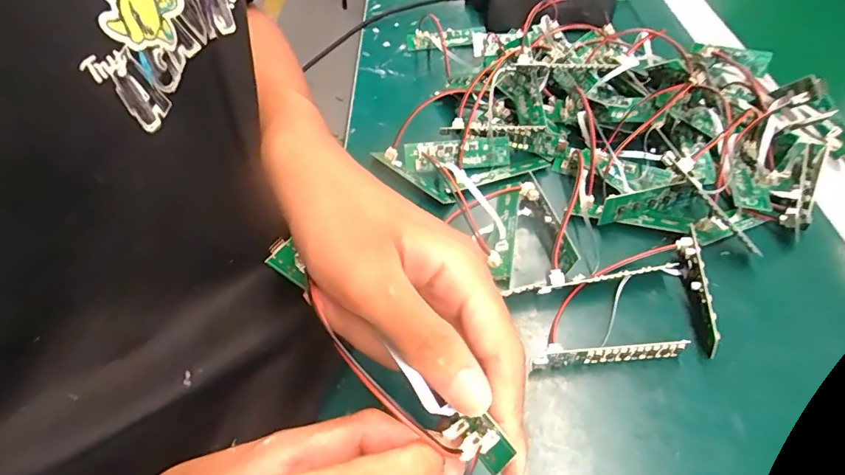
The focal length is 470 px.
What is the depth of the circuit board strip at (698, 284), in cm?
27.7
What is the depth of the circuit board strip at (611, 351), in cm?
25.9
